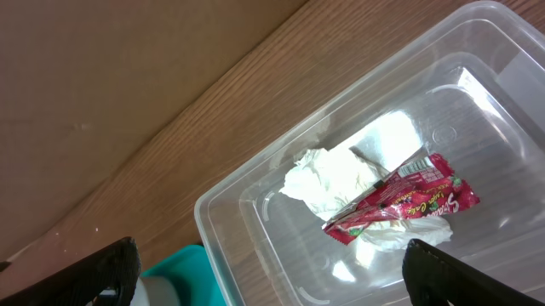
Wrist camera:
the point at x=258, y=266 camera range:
14.8 inches.
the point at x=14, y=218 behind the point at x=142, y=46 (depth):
8.9 inches.
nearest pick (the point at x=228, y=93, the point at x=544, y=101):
The point at x=544, y=101.
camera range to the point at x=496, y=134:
10.2 inches.
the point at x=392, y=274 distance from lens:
11.6 inches.
